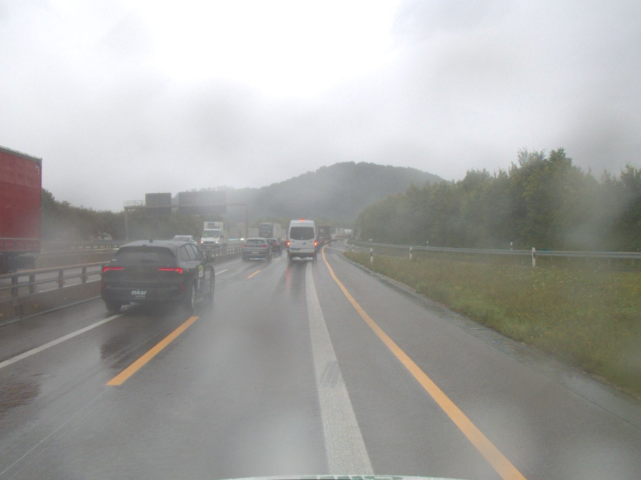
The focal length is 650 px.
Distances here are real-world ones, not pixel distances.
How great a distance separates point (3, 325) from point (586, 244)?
41.5 m

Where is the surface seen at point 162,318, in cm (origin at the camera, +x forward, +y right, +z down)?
(1209, -296, 140)

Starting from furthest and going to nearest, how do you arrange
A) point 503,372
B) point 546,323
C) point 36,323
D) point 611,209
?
point 611,209, point 36,323, point 546,323, point 503,372

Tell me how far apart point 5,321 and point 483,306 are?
926cm

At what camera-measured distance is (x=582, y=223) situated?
44472mm

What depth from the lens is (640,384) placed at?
719 centimetres

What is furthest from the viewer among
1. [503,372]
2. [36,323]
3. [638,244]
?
[638,244]

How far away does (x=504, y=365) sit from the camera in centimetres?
804

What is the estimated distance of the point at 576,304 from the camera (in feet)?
50.7

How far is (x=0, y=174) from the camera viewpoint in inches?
753

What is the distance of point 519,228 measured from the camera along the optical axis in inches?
2162

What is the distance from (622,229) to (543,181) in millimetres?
10796

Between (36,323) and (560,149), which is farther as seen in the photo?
(560,149)

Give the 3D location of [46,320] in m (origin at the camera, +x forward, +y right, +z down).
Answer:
(11.78, -4.99, 1.40)

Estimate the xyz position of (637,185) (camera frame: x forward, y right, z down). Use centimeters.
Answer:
(3982, 1949, -323)

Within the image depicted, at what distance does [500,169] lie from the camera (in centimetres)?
6313

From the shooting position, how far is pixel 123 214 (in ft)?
39.3

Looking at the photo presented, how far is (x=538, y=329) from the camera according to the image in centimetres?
1059

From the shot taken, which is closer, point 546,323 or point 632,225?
point 546,323

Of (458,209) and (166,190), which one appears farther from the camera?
(458,209)

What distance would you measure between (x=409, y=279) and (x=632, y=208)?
23.2 m

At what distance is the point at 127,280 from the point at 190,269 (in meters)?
1.16

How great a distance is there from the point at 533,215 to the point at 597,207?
7352mm
